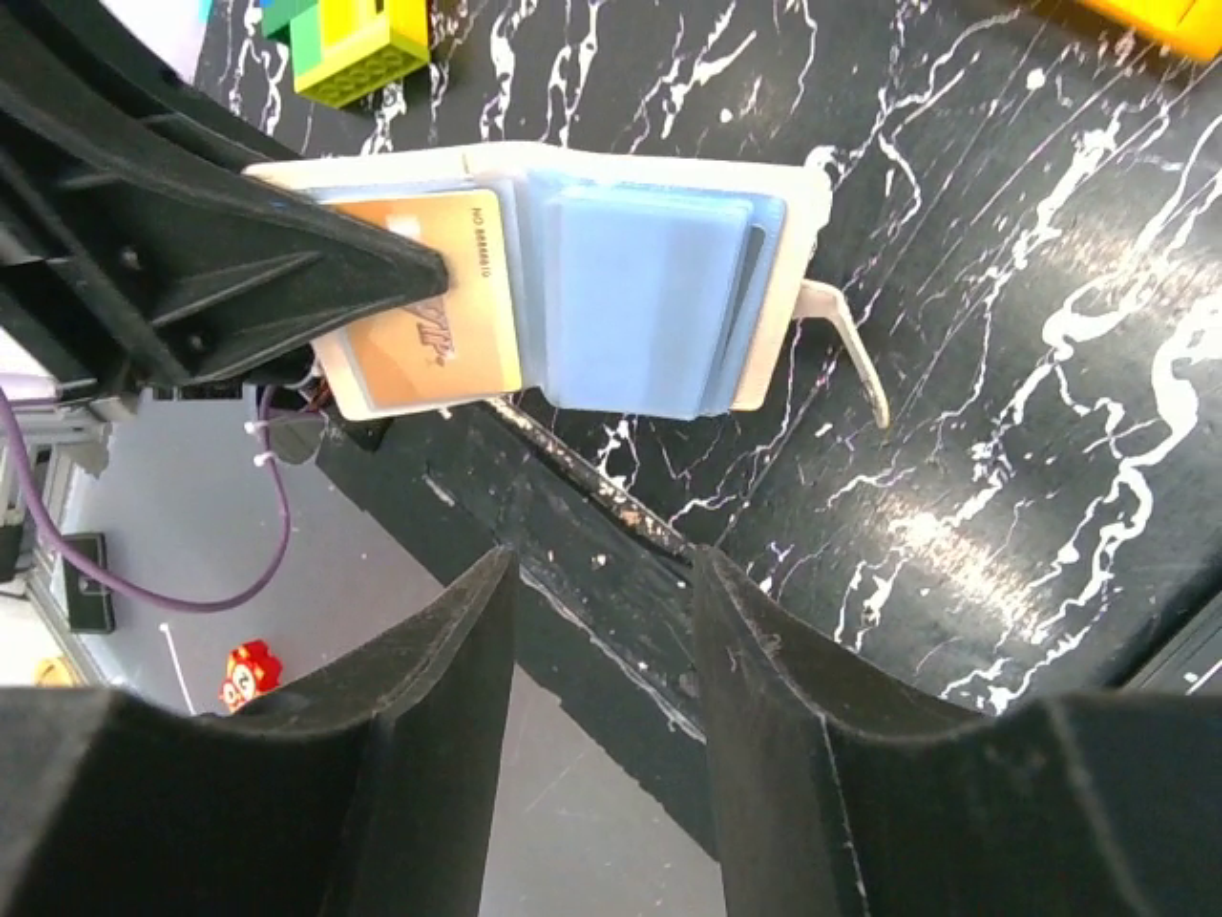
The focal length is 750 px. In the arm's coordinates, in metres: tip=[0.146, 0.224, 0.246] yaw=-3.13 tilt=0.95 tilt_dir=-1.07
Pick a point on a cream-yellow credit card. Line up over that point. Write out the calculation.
Cream-yellow credit card: pixel (440, 352)
Spot straight below the gripper: (888, 484)
Offset right in the image ~ -0.103 m
Offset up in the image ~ 0.051 m
Image right, in the arm's axes = (cos(yaw), sin(yaw)) = (cos(-3.13), sin(-3.13)) = (-1.000, -0.012)
Image up, in the arm's axes = (-sin(yaw), cos(yaw)) = (0.012, -1.000)
Move = offset right * image right + offset up * image up = -0.103 * (-1.000, -0.012) + 0.051 * (0.012, -1.000) = (0.104, -0.050) m
Goal = tip + move = (0.146, 0.224) + (0.104, -0.050) = (0.250, 0.174) m
Distance to move = sqrt(0.104**2 + (-0.050)**2) = 0.115 m
Already lined up (within 0.02 m)? 0.115 >= 0.02, so no
